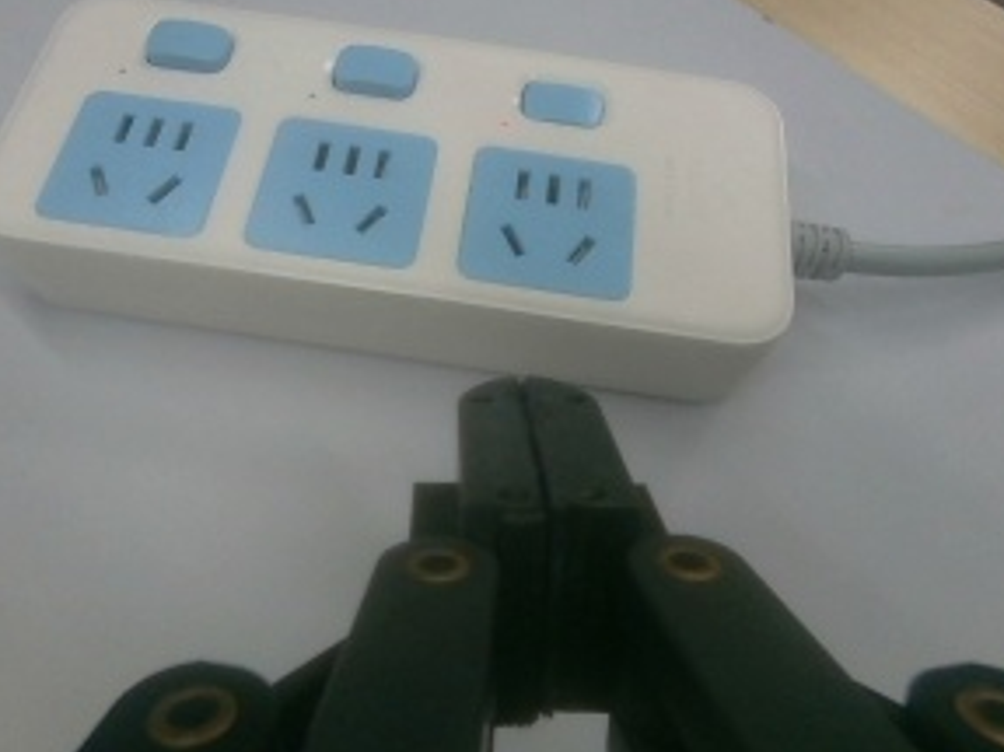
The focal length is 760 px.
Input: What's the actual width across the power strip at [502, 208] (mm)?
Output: 73 millimeters
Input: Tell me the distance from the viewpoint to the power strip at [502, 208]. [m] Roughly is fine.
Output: 0.16 meters
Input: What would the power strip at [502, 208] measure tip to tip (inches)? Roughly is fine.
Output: 7 inches
